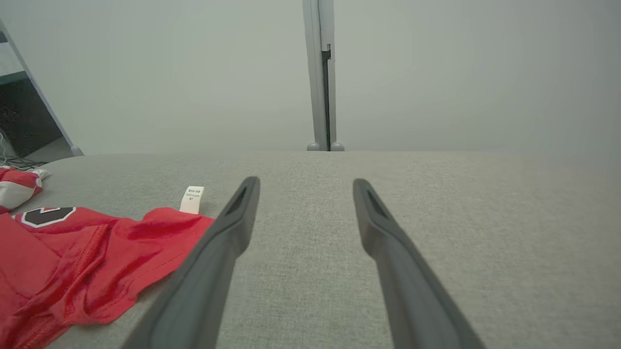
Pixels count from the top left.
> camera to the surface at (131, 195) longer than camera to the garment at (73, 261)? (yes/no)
Yes
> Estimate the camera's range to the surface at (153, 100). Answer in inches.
Roughly 28.3in from the viewpoint.
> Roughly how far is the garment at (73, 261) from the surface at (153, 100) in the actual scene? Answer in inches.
Roughly 26.2in.
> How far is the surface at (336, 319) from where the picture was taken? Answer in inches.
The depth is 6.5in.
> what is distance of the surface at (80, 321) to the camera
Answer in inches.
Close to 6.5in.
